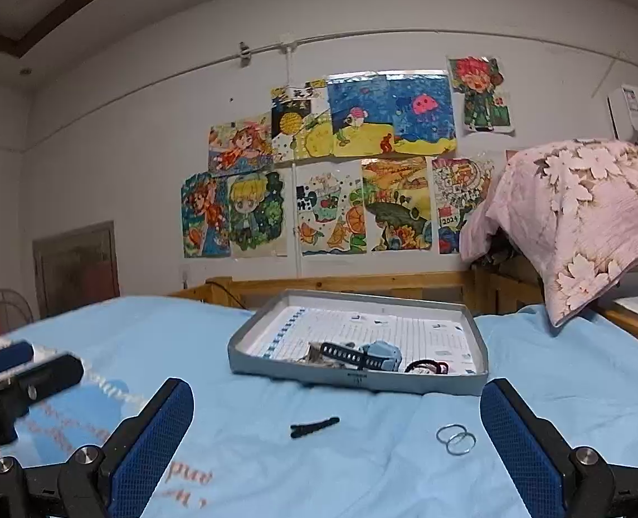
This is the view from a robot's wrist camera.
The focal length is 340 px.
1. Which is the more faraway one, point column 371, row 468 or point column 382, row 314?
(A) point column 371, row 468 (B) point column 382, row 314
(B)
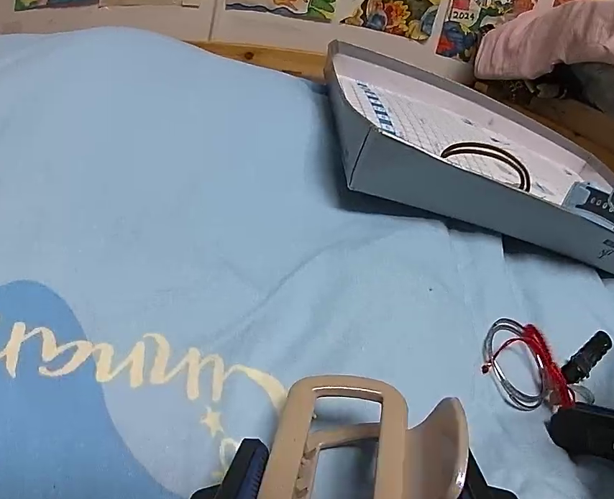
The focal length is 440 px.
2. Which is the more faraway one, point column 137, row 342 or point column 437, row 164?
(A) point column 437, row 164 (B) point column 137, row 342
(A)
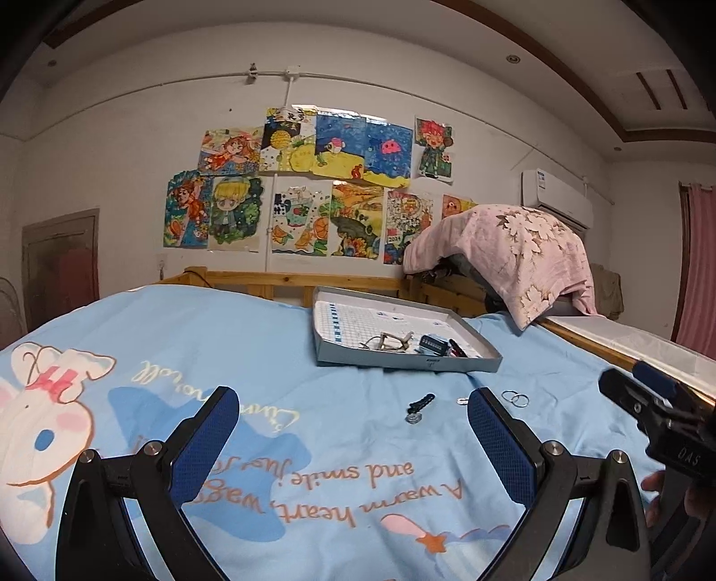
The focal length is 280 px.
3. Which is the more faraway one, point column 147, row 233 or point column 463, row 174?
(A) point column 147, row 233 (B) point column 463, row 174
(B)
